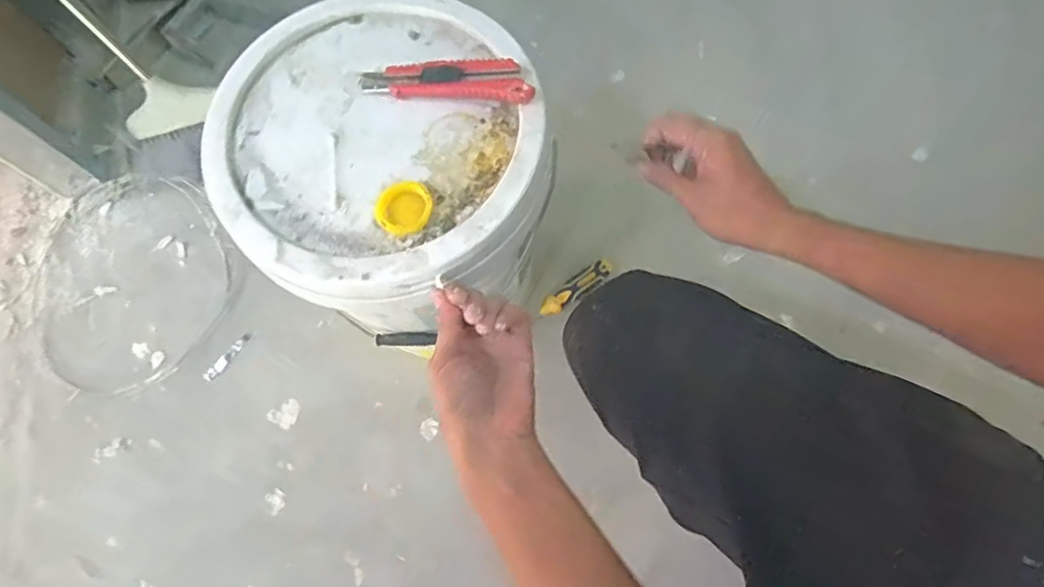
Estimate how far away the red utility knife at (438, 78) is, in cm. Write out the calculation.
Edge pixels: (360, 81), (535, 88)
Actual size parallel to the image plane: about 15.0 cm
Apparent size = sqrt((535 - 360)^2 + (88 - 81)^2) = 175 px
Focal length: about 570 px
Depth = focal length * actual size / apparent size = 570 * 15.0 / 175 = 48.9 cm
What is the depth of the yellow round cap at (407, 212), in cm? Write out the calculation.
Edge pixels: (374, 209), (433, 209)
Actual size parallel to the image plane: about 4.8 cm
Apparent size = 433 - 374 = 59 px
Depth = focal length * actual size / apparent size = 570 * 4.8 / 59 = 46.4 cm
